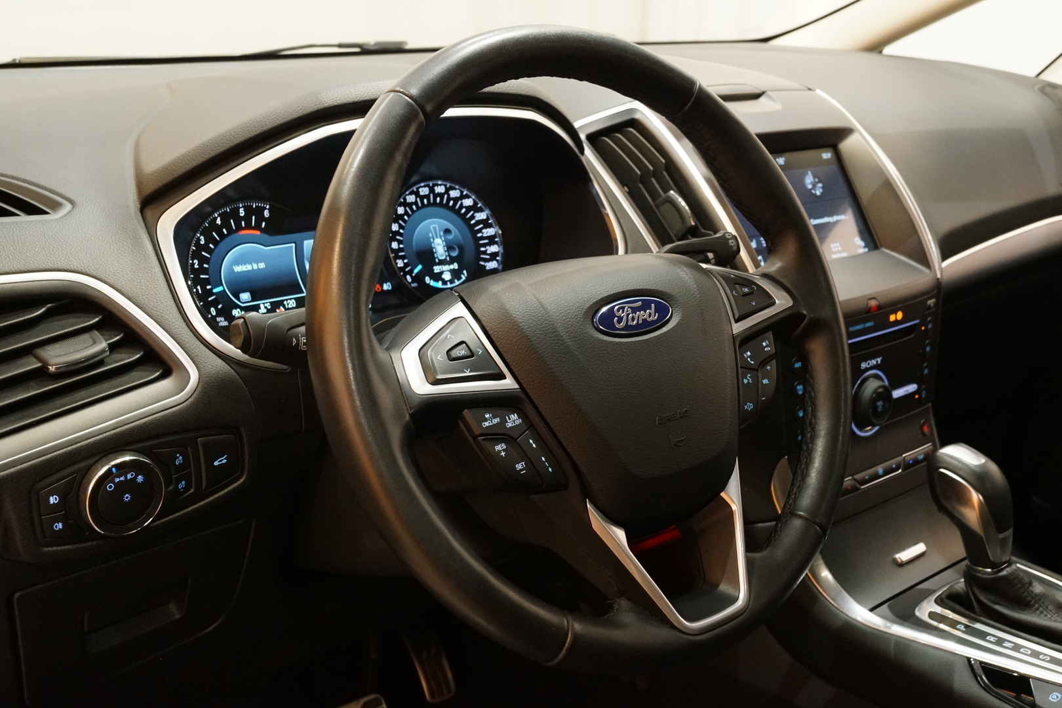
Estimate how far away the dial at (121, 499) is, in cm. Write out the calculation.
Edges: (78, 493), (164, 493)
Real span: about 5.4 cm
Span in pixels = 164 - 78 = 86 px
Focal length: about 1060 px
Distance = focal length * real span / span in pixels = 1060 * 5.4 / 86 = 66.6 cm
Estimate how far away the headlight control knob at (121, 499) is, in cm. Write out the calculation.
Edges: (78, 493), (164, 493)
Real span: about 5.4 cm
Span in pixels = 164 - 78 = 86 px
Distance = focal length * real span / span in pixels = 1060 * 5.4 / 86 = 66.6 cm
